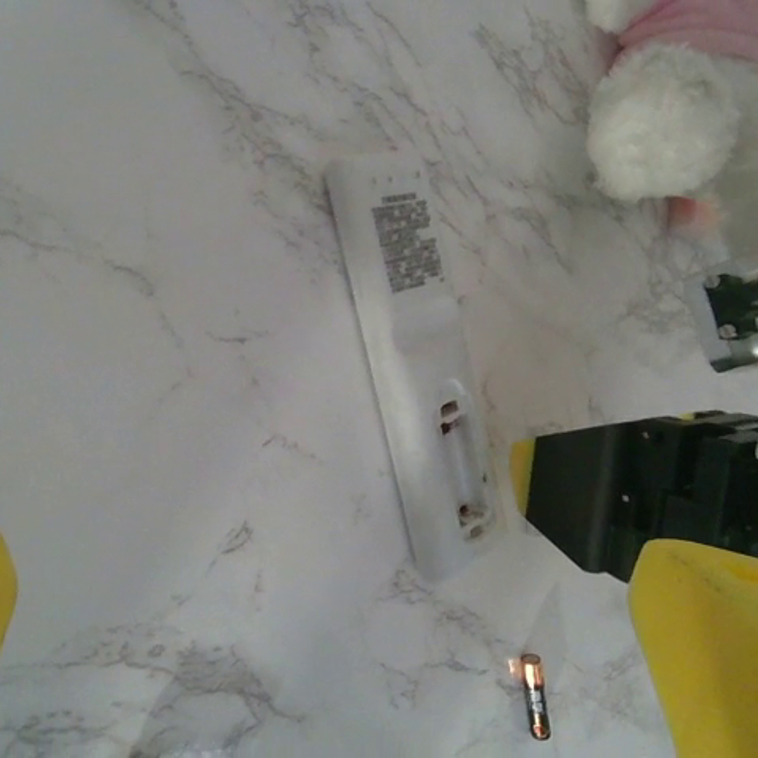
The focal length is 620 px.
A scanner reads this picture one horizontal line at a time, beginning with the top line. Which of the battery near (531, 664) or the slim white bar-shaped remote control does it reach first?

the slim white bar-shaped remote control

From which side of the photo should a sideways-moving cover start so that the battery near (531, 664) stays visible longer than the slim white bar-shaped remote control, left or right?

left

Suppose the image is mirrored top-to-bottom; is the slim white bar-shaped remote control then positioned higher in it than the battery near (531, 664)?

no

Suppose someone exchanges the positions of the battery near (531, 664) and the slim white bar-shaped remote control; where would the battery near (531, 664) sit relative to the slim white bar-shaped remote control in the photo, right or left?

left

